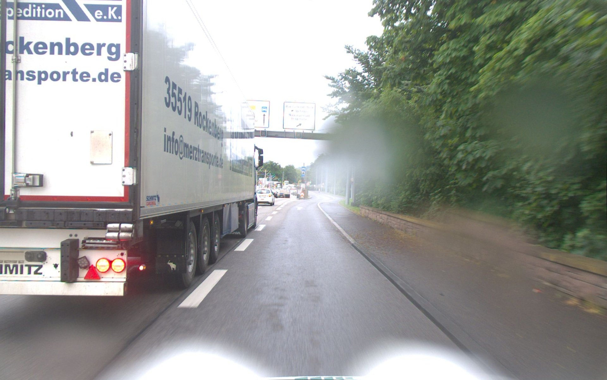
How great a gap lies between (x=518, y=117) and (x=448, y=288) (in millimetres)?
5237

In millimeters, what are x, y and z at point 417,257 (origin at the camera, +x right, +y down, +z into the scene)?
(2388, 1468, 11199)

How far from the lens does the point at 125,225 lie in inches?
173

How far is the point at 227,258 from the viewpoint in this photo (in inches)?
437

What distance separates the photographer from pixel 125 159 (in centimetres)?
435

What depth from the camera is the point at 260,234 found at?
16781 mm

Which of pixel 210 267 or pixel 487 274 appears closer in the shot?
pixel 487 274

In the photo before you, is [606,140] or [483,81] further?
[483,81]

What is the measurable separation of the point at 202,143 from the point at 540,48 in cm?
596

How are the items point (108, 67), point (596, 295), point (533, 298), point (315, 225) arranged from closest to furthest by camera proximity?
point (108, 67), point (596, 295), point (533, 298), point (315, 225)

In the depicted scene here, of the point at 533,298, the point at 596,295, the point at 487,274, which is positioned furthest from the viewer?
the point at 487,274

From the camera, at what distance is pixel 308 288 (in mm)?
7987

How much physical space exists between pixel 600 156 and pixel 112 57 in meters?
7.48

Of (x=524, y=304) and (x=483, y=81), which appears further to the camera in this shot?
(x=483, y=81)

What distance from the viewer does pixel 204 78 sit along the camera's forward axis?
8119 mm

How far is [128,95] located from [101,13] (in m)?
0.66

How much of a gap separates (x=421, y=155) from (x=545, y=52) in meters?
8.50

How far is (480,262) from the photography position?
10.3 metres

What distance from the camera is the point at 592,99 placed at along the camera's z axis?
735 centimetres

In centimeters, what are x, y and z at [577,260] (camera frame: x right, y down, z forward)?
(357, 93, 677)

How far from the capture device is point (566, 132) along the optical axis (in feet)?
26.9

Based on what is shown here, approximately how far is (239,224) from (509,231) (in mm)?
7435

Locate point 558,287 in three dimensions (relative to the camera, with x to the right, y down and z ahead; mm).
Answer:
(3564, 1366, 7284)
